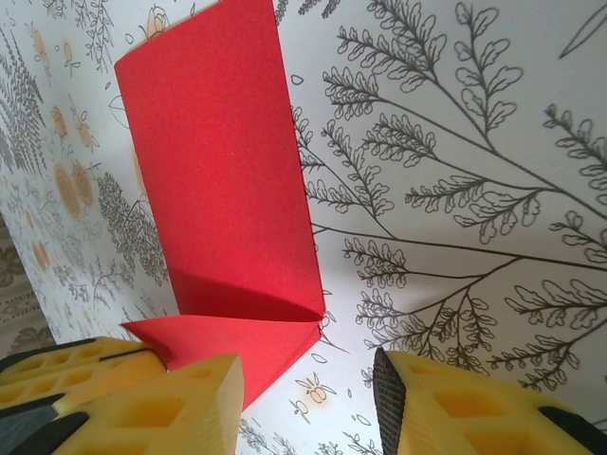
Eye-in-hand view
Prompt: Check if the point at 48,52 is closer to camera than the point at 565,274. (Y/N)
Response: N

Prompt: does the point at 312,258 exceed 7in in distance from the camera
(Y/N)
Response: N

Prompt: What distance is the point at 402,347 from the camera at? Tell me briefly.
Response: About 3.9in from the camera.

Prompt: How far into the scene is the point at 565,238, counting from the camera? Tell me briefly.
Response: Roughly 2.6in from the viewpoint.

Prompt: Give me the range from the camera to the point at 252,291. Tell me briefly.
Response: Somewhere near 5.4in.

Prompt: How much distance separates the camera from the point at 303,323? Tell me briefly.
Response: Around 4.8in.

